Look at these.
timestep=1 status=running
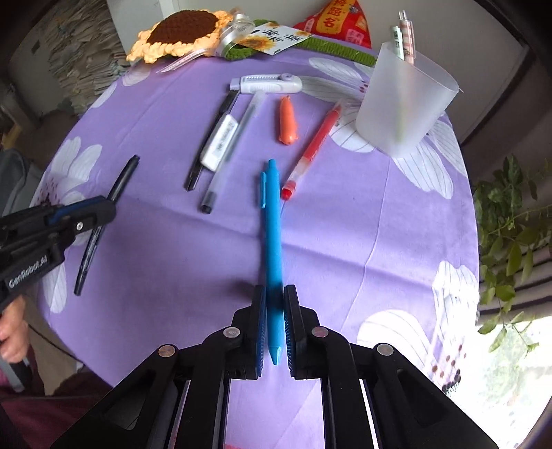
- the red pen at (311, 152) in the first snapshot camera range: 165 mm
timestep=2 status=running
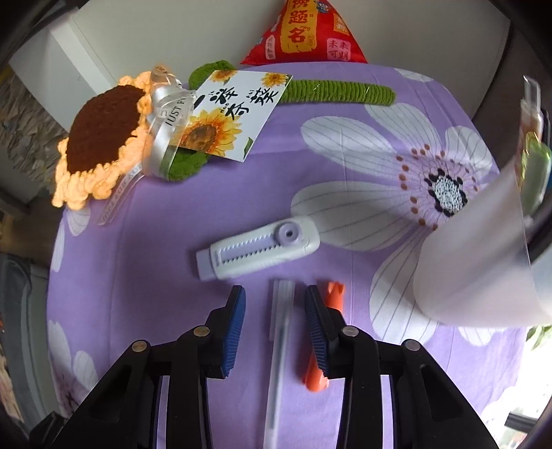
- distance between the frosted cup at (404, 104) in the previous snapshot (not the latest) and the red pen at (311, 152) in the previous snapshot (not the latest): 91 mm
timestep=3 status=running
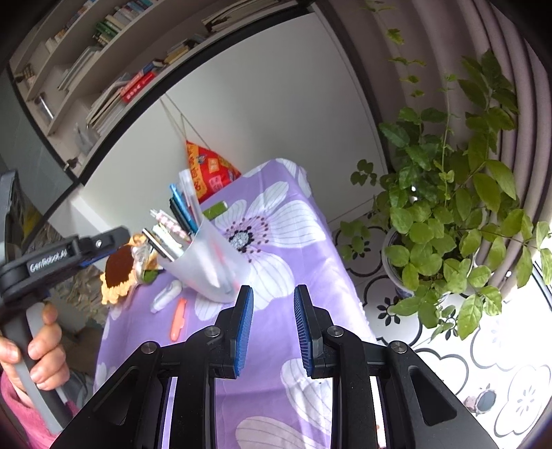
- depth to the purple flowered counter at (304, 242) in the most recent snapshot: 252 mm
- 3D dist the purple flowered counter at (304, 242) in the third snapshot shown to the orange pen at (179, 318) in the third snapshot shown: 205 mm
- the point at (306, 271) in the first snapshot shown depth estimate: 139 mm
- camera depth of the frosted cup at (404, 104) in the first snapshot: 119 mm
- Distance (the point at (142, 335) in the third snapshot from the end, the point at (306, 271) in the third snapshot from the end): 129 mm
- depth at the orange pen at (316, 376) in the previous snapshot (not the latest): 102 mm
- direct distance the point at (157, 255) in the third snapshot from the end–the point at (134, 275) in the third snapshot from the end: 26 mm
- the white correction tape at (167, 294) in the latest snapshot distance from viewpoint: 311 mm
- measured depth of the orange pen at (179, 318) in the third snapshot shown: 268 mm
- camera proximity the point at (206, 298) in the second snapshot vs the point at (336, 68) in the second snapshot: the point at (206, 298) in the second snapshot
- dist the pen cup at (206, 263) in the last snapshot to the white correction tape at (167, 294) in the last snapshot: 164 mm
